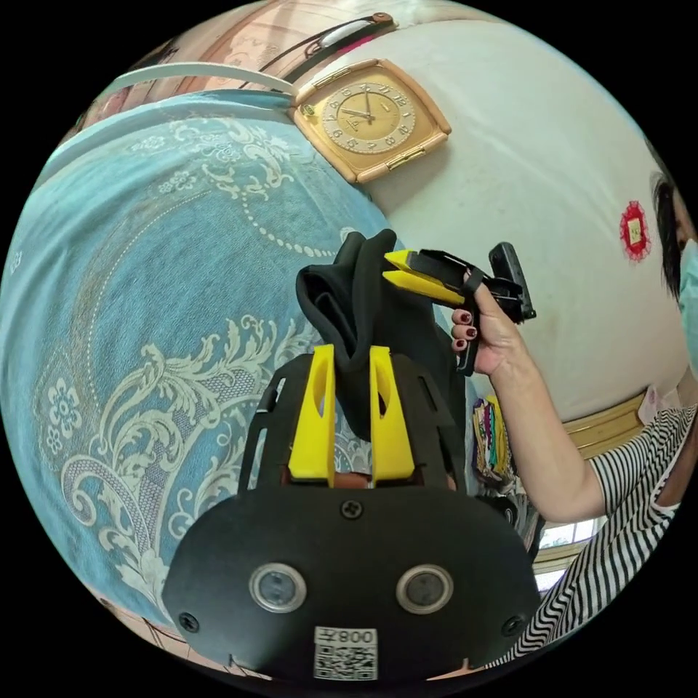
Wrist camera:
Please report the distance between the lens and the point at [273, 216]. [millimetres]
288
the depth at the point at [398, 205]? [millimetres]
674
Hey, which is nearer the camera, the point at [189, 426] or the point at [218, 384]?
point at [189, 426]
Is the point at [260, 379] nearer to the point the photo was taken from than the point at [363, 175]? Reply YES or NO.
YES.
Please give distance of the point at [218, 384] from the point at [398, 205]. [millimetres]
862
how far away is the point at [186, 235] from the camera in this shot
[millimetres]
173
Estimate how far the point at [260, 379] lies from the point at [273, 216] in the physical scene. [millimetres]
277
